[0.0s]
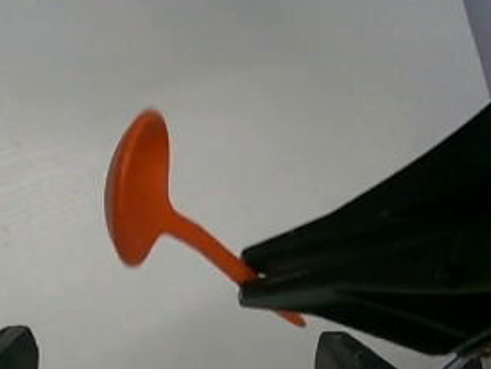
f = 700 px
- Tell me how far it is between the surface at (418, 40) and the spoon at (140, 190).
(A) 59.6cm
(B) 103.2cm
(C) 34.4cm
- A
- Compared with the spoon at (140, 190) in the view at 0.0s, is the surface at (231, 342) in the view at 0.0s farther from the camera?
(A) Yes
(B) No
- A
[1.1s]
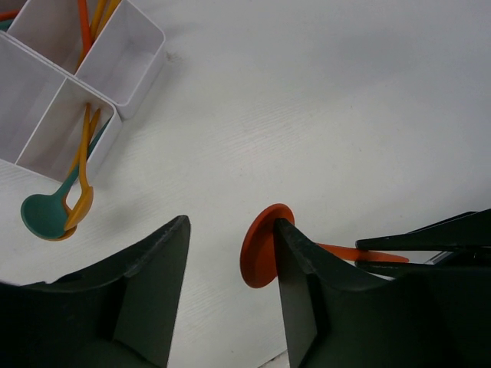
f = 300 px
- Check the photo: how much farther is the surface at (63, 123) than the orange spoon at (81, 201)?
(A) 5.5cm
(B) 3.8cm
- A
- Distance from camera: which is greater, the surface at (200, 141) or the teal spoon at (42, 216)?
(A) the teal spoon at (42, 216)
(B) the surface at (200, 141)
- B
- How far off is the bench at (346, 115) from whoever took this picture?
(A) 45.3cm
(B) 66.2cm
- A
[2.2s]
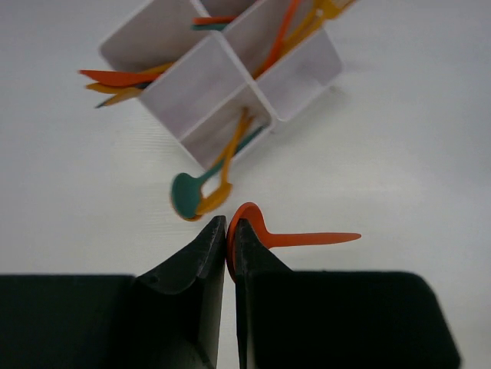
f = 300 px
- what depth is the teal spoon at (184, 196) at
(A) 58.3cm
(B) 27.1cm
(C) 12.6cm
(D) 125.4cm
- B
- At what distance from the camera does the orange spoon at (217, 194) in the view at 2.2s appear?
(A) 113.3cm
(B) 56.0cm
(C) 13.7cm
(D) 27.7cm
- D
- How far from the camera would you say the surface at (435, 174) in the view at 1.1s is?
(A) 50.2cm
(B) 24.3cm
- A
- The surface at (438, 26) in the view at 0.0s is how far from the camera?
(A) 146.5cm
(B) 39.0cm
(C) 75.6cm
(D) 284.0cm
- C
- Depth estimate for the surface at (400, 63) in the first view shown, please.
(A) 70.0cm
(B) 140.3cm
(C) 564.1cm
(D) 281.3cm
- A
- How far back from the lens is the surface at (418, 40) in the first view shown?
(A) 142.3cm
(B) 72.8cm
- B
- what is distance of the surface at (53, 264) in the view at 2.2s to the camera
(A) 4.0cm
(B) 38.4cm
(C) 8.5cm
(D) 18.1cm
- B
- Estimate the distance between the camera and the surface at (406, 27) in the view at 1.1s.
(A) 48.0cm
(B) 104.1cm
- A
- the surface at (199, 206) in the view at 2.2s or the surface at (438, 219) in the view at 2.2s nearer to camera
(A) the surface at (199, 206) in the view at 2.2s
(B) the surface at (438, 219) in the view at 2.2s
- A
